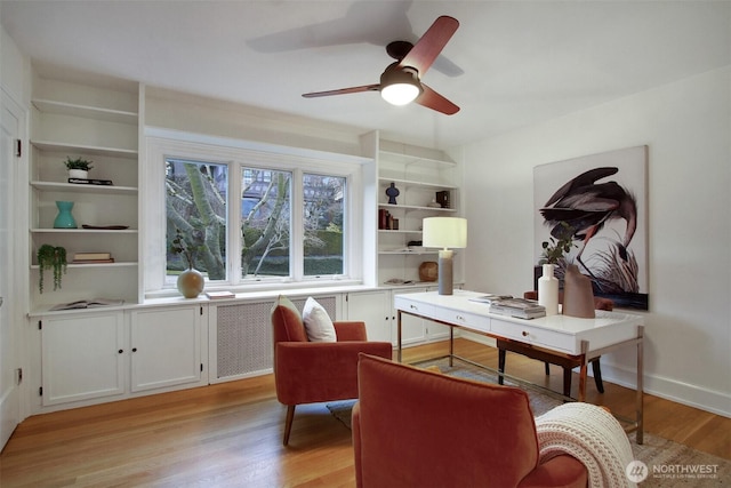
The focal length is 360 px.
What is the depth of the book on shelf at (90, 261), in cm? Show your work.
Endpoints: (70, 262), (114, 260)
True size ≈ 34.5 cm
Apparent size = √((114 - 70)² + (262 - 260)²) = 44 px
Distance from the camera = focal length · true size / apparent size = 360 · 34.5 / 44 = 282.3 cm
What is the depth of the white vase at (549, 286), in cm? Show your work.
Endpoints: (548, 263), (548, 315)
True size ≈ 33.6 cm
Apparent size = 315 - 263 = 52 px
Distance from the camera = focal length · true size / apparent size = 360 · 33.6 / 52 = 232.6 cm
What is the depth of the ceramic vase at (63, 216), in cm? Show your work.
Endpoints: (65, 200), (65, 229)
True size ≈ 21.7 cm
Apparent size = 229 - 200 = 29 px
Distance from the camera = focal length · true size / apparent size = 360 · 21.7 / 29 = 269.4 cm
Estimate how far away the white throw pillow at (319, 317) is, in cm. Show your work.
Endpoints: (309, 296), (324, 342)
True size ≈ 32.7 cm
Apparent size = √((324 - 309)² + (342 - 296)²) = 48 px
Distance from the camera = focal length · true size / apparent size = 360 · 32.7 / 48 = 245.3 cm
